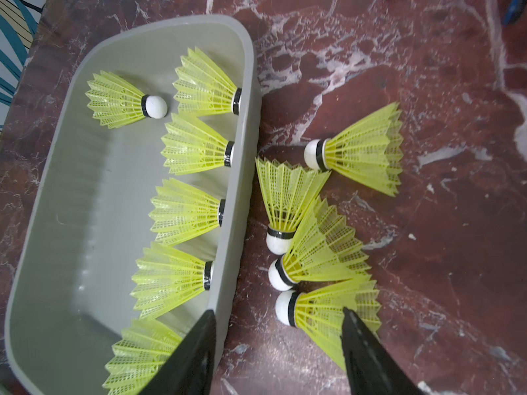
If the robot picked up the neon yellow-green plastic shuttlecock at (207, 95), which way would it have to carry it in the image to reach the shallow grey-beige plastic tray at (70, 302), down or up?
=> Down.
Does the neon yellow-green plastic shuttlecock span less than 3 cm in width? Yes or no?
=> No.
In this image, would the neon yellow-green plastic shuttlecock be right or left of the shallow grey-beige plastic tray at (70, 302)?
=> Right.
